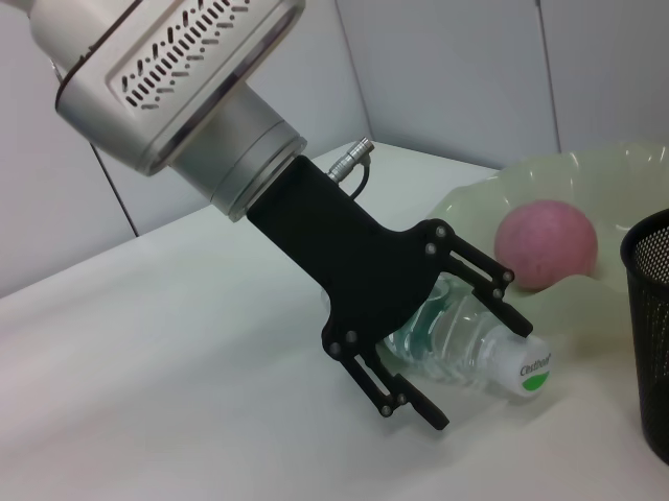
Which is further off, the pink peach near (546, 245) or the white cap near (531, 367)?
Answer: The pink peach
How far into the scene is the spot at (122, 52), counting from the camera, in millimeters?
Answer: 247 mm
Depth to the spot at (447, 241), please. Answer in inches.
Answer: 12.1 in
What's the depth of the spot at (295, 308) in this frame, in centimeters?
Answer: 53.5 cm
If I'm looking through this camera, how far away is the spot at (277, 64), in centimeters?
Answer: 85.0 cm
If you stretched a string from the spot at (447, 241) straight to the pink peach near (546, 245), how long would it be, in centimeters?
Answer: 13.3 cm
